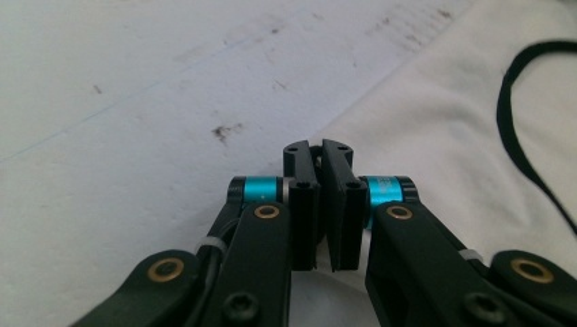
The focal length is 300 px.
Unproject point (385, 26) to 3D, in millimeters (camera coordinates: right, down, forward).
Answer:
(62, -87, 186)

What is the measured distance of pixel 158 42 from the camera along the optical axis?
0.495ft

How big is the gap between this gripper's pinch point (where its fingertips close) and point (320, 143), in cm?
2.0

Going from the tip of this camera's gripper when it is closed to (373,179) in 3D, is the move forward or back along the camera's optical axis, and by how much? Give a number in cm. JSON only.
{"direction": "back", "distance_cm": 2.3}

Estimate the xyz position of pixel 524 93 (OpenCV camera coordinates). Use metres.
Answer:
(0.139, -0.041, 0.173)

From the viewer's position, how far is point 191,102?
13.5 cm

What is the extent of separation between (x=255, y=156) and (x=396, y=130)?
0.071 metres

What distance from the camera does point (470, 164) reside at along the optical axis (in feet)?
0.461

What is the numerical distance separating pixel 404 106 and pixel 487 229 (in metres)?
0.069

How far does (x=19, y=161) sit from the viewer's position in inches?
4.35

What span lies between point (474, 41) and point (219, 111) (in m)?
0.172

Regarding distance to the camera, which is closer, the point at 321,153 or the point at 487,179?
the point at 321,153

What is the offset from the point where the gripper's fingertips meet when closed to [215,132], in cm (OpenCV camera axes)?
(-4.1, -2.1, 1.6)

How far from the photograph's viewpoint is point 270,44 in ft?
0.533

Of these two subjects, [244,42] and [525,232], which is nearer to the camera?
[525,232]

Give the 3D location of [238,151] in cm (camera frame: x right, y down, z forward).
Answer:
(-2.1, -0.5, 12.6)

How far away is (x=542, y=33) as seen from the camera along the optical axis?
0.209m

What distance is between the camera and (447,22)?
20.0 centimetres

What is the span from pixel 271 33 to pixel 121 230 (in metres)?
0.126

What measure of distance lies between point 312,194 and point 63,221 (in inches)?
3.48

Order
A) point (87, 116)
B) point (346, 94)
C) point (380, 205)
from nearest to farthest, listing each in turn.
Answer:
point (380, 205), point (87, 116), point (346, 94)

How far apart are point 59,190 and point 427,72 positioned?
186mm

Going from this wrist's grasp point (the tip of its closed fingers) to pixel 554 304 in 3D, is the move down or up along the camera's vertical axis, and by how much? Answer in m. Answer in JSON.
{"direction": "down", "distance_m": 0.017}

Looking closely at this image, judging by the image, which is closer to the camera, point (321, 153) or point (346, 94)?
point (321, 153)

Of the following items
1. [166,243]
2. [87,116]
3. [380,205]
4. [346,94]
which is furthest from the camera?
[346,94]

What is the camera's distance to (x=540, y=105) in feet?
0.555

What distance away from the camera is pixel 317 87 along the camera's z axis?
15.1 cm
